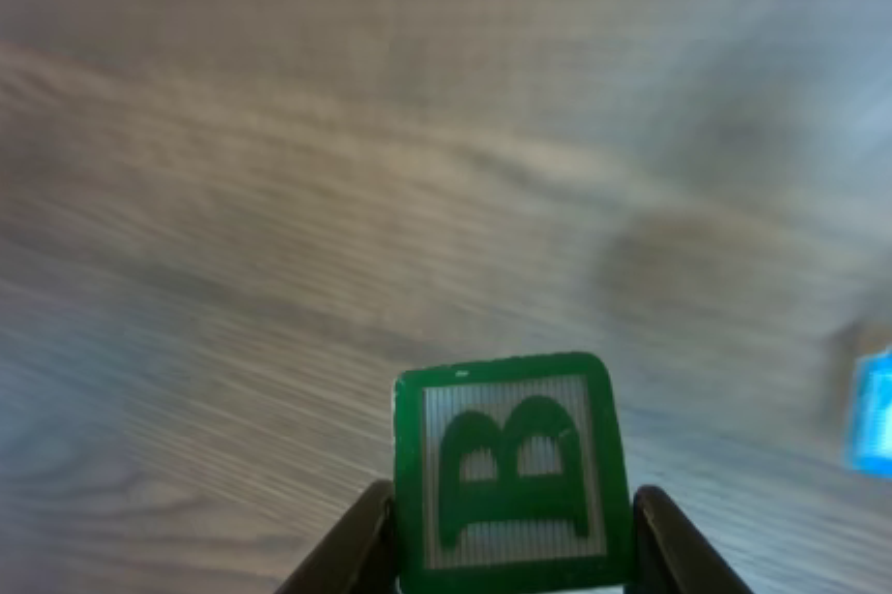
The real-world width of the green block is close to 2.9 cm.
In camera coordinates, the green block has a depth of 8.6 cm.
